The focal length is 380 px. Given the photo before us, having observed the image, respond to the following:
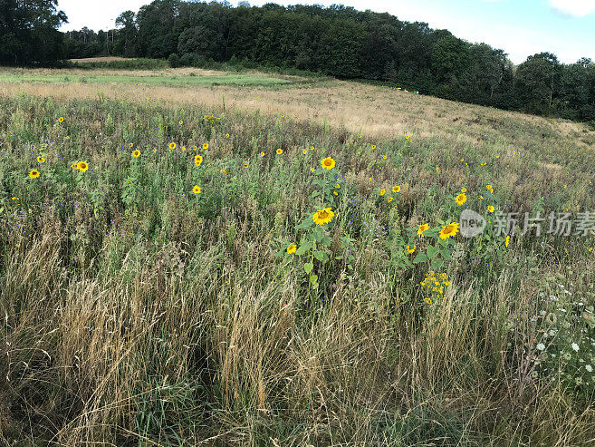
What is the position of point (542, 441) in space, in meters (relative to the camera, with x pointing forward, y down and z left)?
(2.00, 1.16, -1.30)

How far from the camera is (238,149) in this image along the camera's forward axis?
6.94 meters

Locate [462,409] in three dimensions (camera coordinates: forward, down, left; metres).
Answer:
(2.14, 1.06, -0.94)

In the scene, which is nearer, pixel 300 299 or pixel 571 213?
pixel 300 299

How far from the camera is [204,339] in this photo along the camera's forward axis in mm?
2503

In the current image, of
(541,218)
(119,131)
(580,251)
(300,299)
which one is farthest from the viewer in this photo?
(119,131)

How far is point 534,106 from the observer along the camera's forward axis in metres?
53.7

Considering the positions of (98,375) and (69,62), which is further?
(69,62)

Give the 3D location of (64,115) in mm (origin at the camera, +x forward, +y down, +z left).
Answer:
(7912, -2262, 4884)

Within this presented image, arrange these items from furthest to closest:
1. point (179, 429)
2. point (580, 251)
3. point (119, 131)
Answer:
point (119, 131) → point (580, 251) → point (179, 429)

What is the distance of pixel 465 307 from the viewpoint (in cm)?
266

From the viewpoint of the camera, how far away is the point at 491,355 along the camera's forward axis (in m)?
2.62

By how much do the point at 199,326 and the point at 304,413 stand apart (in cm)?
88

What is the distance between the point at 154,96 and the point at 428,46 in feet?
245

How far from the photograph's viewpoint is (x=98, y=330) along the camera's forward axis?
2146 mm

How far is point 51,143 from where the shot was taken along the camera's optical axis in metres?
5.21

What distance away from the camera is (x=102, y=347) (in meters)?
2.13

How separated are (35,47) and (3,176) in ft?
210

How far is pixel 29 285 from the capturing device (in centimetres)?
252

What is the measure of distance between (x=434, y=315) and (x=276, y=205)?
1.99 metres

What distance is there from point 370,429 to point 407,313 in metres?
1.16

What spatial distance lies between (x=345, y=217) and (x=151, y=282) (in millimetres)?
2115

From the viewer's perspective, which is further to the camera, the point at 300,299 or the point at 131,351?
the point at 300,299
